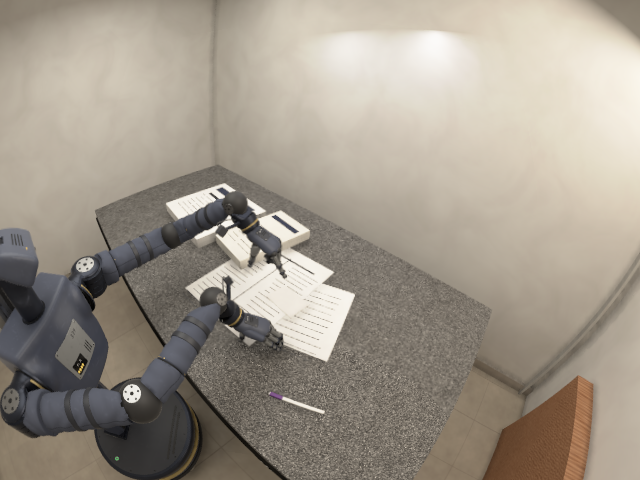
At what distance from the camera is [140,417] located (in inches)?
14.62

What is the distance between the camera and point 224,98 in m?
2.177

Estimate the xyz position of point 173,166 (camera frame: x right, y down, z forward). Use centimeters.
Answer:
(-138.7, -69.6, 232.3)

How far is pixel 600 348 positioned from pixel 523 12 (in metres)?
1.619

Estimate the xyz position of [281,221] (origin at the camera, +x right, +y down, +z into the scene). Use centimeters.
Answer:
(-17.9, -8.6, 128.6)

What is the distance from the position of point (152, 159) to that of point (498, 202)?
261.4 centimetres

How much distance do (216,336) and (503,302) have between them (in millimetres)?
1459

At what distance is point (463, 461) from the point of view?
1.046 metres

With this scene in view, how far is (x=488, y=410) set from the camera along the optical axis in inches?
51.03

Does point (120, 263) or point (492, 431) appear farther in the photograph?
point (492, 431)

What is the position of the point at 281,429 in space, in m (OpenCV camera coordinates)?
(-0.099, 0.487, 0.596)

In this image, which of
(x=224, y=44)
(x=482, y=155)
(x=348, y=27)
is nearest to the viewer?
(x=482, y=155)

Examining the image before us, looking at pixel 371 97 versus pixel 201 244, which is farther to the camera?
pixel 371 97

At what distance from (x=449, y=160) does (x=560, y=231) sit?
66.8 centimetres

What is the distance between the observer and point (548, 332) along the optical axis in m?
1.155

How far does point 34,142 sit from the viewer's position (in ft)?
3.846

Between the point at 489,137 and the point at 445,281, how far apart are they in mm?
862

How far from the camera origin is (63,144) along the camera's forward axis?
138.8 cm

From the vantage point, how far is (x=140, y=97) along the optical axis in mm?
1745

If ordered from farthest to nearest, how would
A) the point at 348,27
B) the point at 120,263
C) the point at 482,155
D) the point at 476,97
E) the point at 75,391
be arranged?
the point at 348,27 → the point at 482,155 → the point at 476,97 → the point at 120,263 → the point at 75,391

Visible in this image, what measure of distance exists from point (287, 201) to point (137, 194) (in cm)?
97.8

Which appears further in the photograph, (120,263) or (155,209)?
(155,209)

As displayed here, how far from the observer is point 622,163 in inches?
25.41
